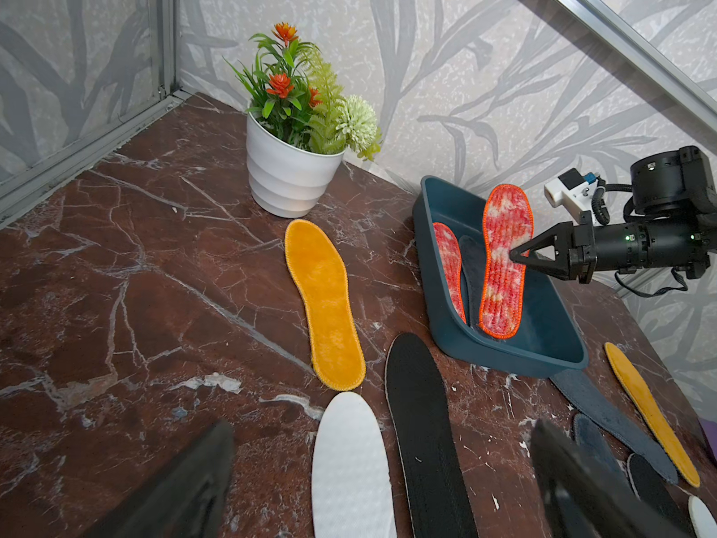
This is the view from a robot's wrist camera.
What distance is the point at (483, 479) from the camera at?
12.4 inches

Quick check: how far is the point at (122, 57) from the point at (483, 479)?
28.4 inches

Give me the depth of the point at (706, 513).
15.5 inches

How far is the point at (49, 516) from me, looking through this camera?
7.9 inches

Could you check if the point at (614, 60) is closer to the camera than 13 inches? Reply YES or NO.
NO

